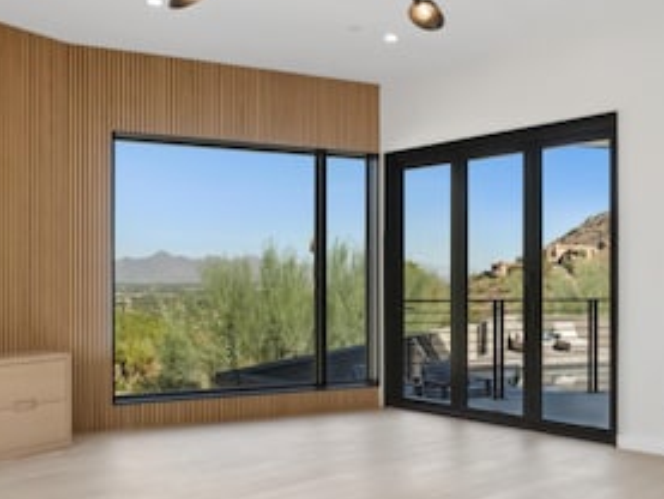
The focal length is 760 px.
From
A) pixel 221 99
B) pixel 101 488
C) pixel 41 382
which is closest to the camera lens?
pixel 101 488

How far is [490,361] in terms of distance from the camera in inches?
237

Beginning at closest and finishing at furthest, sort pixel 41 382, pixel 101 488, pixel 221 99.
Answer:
pixel 101 488, pixel 41 382, pixel 221 99

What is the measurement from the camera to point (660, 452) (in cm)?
471

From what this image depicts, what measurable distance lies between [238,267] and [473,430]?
7.83 ft

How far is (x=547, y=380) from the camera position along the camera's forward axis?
5.57 meters

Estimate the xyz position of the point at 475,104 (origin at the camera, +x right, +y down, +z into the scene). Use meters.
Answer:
(1.14, -1.13, 5.96)

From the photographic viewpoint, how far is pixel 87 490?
4.06 m

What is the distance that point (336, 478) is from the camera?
4226 mm

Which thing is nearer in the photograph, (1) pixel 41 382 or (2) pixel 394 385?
(1) pixel 41 382

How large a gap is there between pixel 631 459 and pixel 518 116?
2580 mm

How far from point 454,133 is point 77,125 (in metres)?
2.88

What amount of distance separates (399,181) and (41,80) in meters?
2.90

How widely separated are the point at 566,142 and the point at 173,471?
347 cm

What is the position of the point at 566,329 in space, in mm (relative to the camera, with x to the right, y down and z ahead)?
(1761, 604, 5540)

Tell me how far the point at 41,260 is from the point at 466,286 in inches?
127

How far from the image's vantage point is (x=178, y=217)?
21.0 feet

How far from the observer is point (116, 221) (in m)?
5.97

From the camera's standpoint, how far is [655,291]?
189 inches

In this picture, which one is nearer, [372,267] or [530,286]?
[530,286]

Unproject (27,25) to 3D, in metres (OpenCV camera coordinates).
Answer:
(-2.06, -1.52, 5.36)

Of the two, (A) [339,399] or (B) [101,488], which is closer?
(B) [101,488]

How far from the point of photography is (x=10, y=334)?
5.31 m
